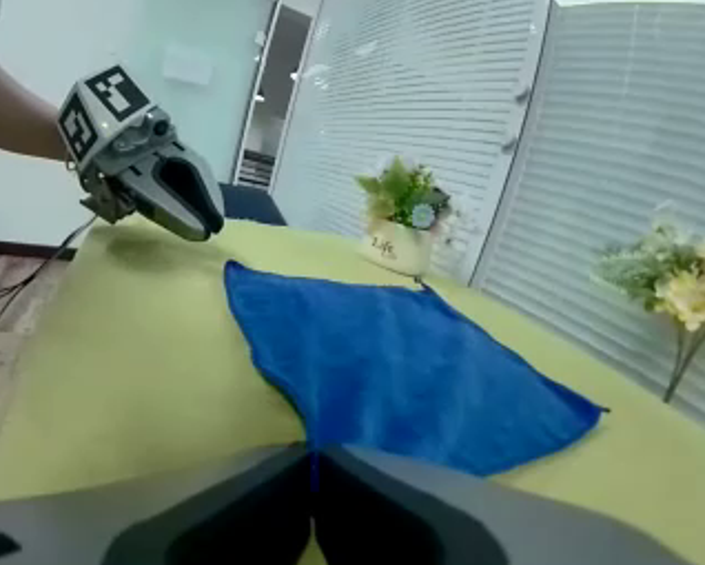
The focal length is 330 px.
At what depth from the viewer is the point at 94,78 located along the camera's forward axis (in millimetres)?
226

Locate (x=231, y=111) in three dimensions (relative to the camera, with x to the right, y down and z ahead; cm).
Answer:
(-77.5, -112.9, 196.9)

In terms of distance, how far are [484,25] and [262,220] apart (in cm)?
82.0

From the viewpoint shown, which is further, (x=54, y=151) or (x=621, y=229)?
(x=621, y=229)

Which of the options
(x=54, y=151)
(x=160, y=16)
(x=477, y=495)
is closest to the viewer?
(x=477, y=495)

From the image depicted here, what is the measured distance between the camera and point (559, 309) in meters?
0.50

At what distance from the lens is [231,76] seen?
1873 millimetres

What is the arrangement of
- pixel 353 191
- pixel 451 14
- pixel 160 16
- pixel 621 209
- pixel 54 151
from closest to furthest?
pixel 54 151, pixel 621 209, pixel 451 14, pixel 353 191, pixel 160 16

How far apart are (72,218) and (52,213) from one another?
0.13 m

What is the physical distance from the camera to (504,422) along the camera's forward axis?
0.613ft

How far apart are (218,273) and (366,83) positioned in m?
0.88

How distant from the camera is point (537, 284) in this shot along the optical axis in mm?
536

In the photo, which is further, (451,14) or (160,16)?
(160,16)

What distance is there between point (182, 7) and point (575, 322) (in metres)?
2.45

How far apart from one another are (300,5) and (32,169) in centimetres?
205.9

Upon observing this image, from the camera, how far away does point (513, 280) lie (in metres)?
0.57

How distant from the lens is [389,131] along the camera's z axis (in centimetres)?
85.4

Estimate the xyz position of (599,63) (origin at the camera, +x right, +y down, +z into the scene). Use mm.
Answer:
(415, -354, 434)

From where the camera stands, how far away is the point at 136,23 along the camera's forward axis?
144.5 centimetres

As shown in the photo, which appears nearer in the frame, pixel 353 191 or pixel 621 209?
pixel 621 209

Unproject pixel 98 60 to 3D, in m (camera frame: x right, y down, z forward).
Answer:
(-1.457, -1.319, 1.424)

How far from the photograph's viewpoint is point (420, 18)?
0.76 m

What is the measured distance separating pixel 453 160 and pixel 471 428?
63.1 centimetres
